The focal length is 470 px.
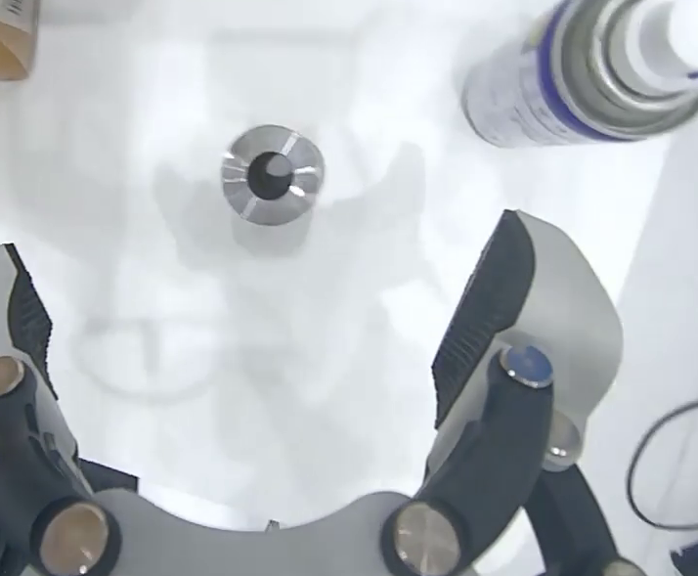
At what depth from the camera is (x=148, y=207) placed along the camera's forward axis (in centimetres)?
22.1

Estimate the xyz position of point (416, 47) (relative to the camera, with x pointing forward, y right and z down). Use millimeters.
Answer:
(198, 30, -102)

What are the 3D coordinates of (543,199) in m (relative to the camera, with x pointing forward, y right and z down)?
(0.217, 0.084, -0.037)

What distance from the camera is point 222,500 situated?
0.870 feet

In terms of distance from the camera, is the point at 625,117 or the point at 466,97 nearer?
the point at 625,117

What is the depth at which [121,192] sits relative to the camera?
219 millimetres

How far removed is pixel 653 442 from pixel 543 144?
89.4 cm

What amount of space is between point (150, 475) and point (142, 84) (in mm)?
204

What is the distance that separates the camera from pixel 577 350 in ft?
0.25

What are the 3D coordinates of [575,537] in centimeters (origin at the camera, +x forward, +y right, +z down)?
(7.8, 3.1, 3.5)

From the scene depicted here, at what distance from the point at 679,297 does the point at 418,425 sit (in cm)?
75.7

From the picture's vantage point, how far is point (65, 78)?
202mm

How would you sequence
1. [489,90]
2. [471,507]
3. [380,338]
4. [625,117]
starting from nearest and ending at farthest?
[471,507], [625,117], [489,90], [380,338]

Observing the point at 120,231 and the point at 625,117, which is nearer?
the point at 625,117

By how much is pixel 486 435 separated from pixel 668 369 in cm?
93.6

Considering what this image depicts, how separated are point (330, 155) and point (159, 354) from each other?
0.439 feet

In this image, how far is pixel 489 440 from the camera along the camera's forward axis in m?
0.07

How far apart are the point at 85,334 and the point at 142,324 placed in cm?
3.3

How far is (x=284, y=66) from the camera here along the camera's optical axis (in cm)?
20.1

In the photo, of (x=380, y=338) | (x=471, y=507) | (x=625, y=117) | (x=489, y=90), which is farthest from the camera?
(x=380, y=338)

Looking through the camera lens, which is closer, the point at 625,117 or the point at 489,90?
the point at 625,117

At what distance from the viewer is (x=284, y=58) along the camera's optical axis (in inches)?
7.85

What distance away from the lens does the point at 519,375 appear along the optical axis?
0.243 ft
